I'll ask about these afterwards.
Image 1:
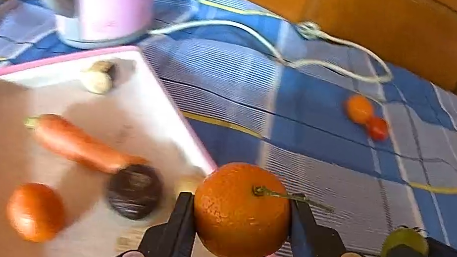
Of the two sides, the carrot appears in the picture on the left.
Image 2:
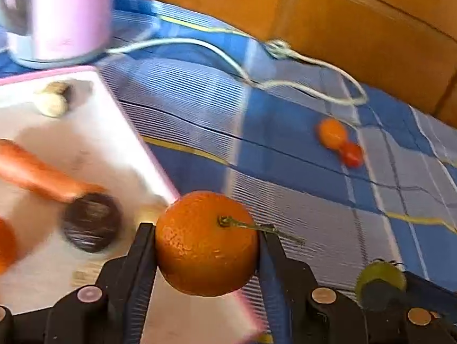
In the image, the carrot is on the left.
